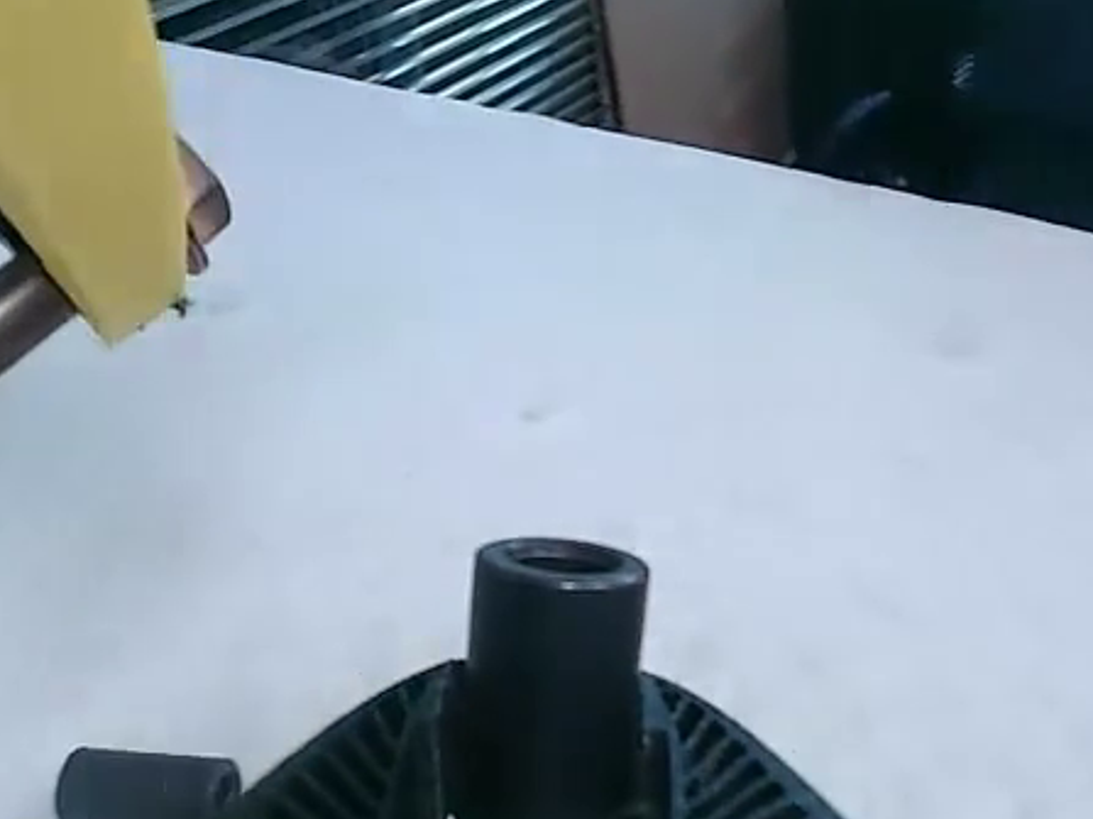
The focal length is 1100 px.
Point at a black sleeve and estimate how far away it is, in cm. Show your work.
Position in the image: (558, 644)
Endpoints: (458, 707), (642, 736)
Size in the image = sqrt((642 - 458)^2 + (736 - 707)^2) = 186 px
Physical size: about 2.1 cm
Depth = focal length * physical size / size in the image = 1100 * 2.1 / 186 = 12.4 cm
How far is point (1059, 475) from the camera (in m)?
0.31
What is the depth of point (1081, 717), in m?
0.24
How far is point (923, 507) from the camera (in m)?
0.30
